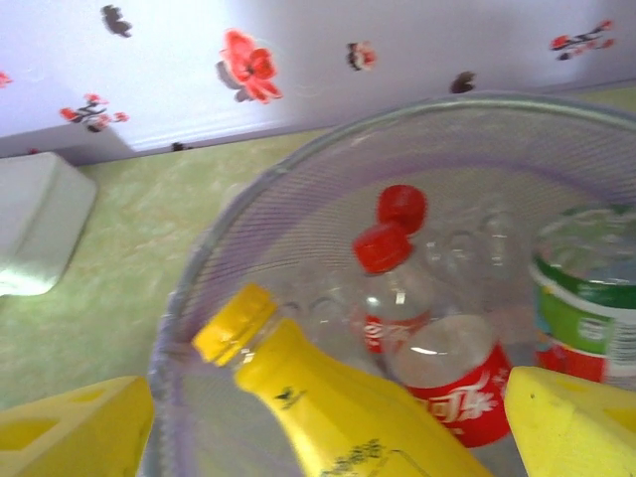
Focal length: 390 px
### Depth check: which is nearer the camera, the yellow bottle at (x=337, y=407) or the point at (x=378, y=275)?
Closer: the yellow bottle at (x=337, y=407)

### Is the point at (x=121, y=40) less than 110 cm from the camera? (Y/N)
Y

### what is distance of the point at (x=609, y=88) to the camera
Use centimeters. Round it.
Its depth is about 48 cm.

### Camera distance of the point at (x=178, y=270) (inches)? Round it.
Close to 22 in.

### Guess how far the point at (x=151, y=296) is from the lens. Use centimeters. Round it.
Roughly 55 cm.

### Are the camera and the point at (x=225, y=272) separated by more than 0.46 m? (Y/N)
N

